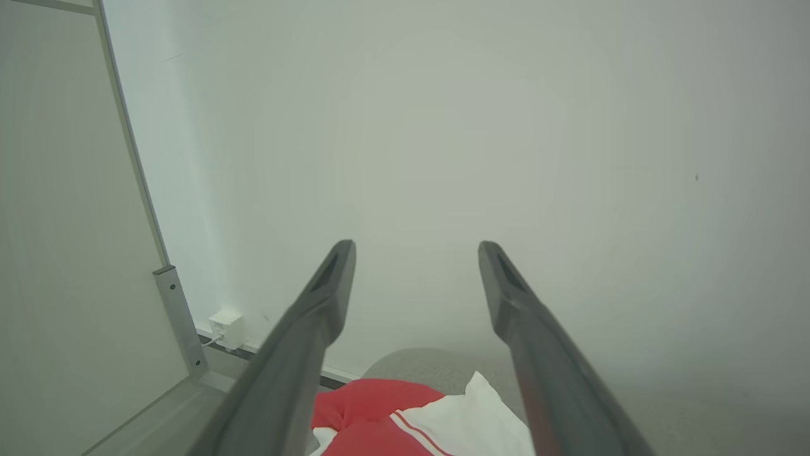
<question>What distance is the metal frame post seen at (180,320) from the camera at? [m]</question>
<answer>Around 0.706 metres.</answer>
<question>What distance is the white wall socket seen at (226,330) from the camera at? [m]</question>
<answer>Around 0.834 metres.</answer>
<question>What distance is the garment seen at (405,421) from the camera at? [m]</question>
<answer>Around 0.312 metres.</answer>
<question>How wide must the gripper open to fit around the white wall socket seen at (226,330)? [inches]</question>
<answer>Something like 3.5 inches.</answer>
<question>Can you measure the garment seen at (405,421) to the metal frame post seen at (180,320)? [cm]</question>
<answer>Roughly 66.2 centimetres.</answer>
